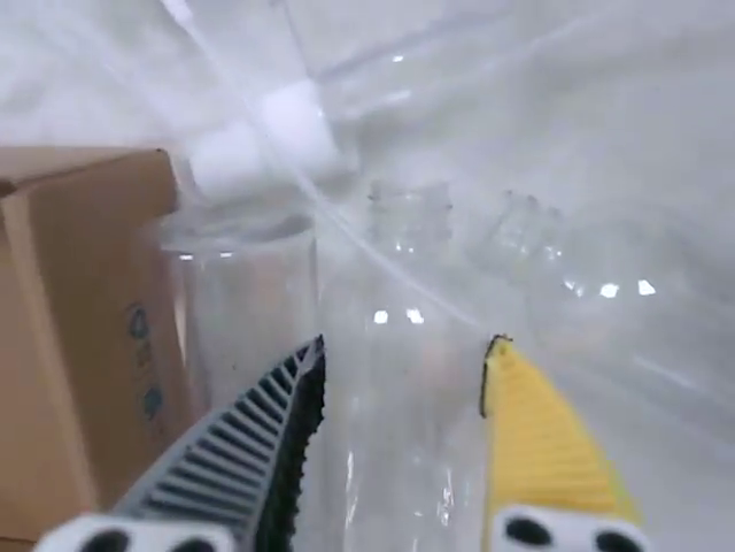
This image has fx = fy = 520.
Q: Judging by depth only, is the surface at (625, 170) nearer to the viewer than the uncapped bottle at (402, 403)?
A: yes
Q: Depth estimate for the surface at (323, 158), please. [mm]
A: ~149 mm
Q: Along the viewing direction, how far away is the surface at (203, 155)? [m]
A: ~0.156 m
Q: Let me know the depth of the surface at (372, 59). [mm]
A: ~138 mm
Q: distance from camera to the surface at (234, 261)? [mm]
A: ~165 mm
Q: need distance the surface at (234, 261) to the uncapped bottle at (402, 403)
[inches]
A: ~2.8 in
